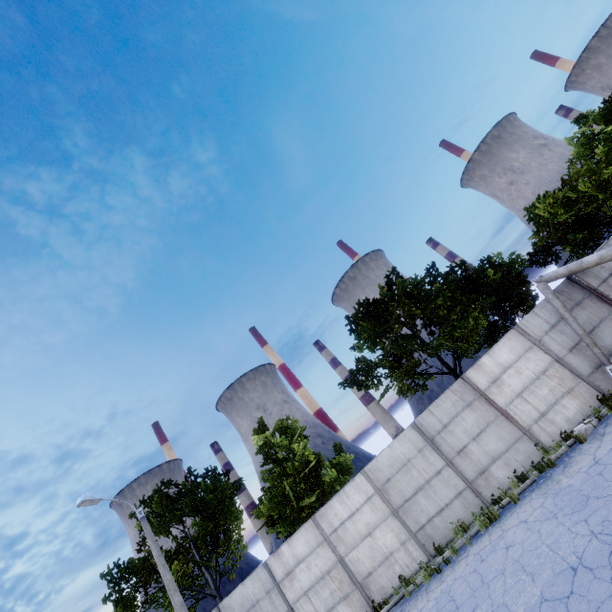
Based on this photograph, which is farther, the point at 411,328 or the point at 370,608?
the point at 411,328

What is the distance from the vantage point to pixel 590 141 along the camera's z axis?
2648 cm

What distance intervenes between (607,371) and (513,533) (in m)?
6.92

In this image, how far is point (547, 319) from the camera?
40.1 ft

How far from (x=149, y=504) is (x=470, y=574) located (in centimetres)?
1748

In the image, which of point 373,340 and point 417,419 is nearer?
point 417,419

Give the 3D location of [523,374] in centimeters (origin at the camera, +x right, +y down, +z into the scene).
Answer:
(856, 269, 1204)

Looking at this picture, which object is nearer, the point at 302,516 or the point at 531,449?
the point at 531,449

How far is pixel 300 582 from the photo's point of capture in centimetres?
1249

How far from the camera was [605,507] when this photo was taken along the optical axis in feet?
22.9

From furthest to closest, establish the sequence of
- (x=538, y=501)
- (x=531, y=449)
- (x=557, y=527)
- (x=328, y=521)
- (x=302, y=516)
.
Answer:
(x=302, y=516) → (x=328, y=521) → (x=531, y=449) → (x=538, y=501) → (x=557, y=527)

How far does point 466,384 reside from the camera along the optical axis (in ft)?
41.5

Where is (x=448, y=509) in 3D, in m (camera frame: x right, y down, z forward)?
(5.38, 7.69, 11.59)

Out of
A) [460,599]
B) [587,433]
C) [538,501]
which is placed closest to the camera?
[460,599]

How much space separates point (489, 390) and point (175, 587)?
603 inches

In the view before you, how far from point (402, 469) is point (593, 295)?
1017 centimetres

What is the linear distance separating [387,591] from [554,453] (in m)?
7.91

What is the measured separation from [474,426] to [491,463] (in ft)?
4.44

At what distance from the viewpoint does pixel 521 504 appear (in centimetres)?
977

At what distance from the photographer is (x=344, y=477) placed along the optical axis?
52.3 feet

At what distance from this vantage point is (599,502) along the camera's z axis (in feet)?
23.9

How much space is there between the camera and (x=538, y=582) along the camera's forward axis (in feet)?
22.0

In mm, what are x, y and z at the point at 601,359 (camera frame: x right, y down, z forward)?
(10590, 1905, 10984)
